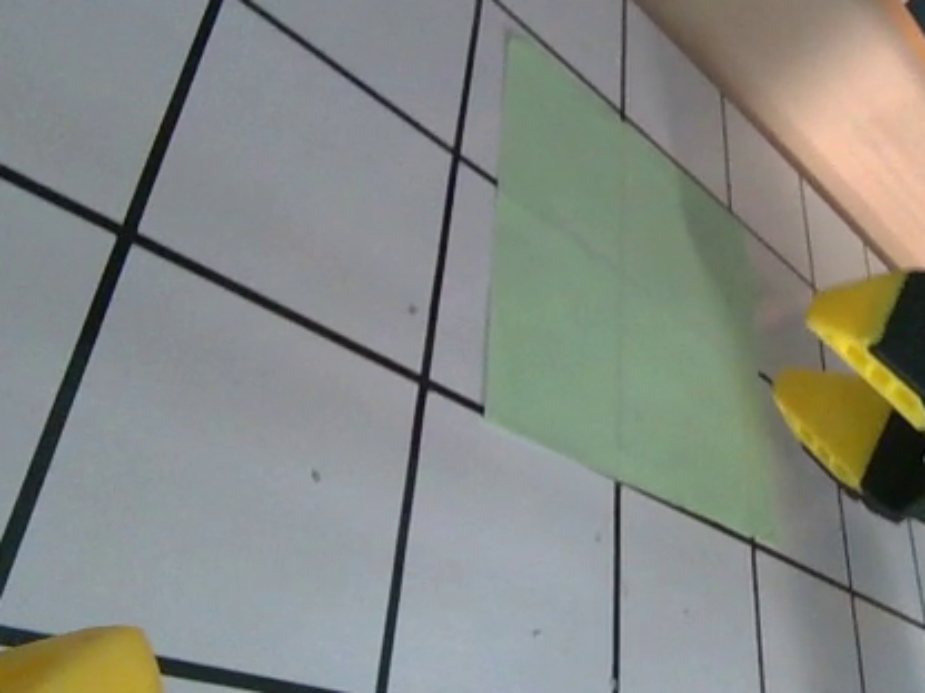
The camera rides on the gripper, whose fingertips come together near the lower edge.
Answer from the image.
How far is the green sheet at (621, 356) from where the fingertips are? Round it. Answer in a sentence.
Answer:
Distance is 0.29 m.
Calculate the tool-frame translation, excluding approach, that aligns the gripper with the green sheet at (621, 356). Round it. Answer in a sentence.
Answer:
It's 0.02 m right and 0.10 m down in the gripper's frame.
